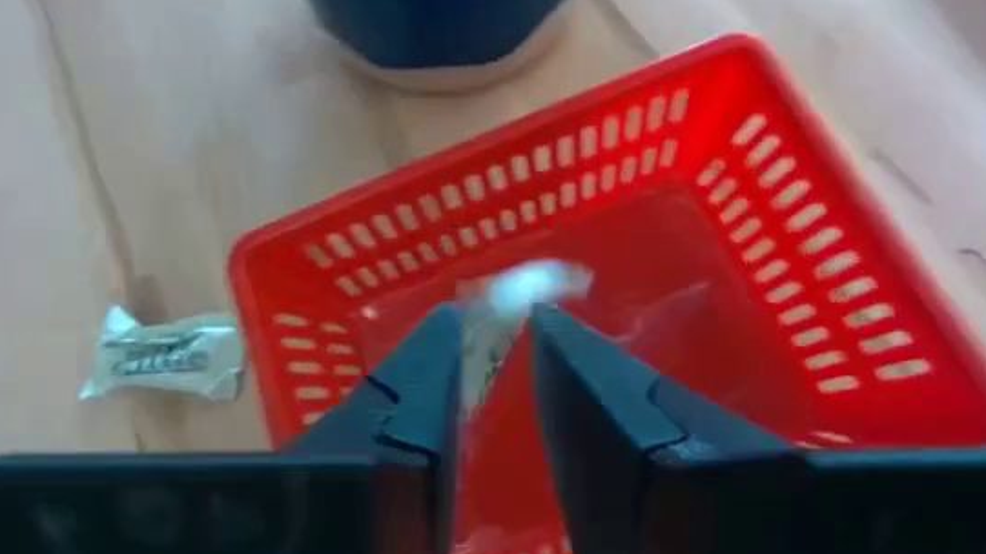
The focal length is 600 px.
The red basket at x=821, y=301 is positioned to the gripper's right.
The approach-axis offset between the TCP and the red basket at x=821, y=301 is 47 mm.
